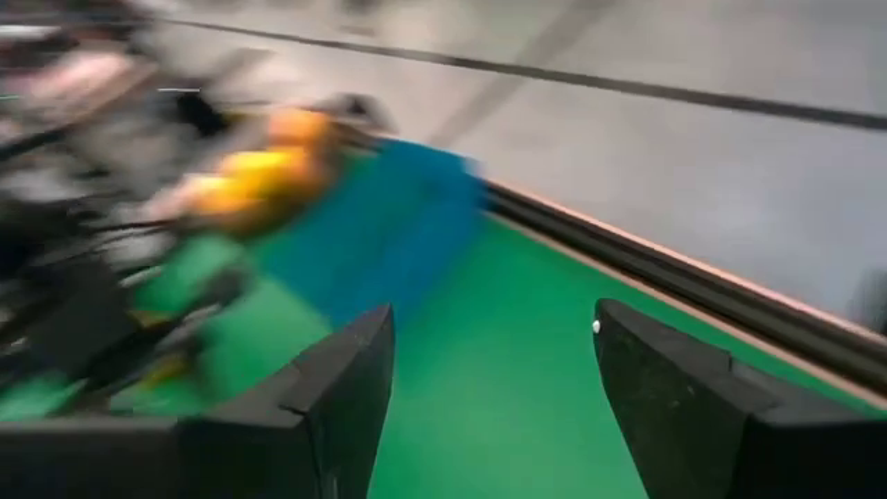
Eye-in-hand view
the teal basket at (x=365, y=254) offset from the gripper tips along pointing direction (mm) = 336
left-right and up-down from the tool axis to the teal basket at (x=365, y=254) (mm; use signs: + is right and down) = -91, 114
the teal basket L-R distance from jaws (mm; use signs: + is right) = -91
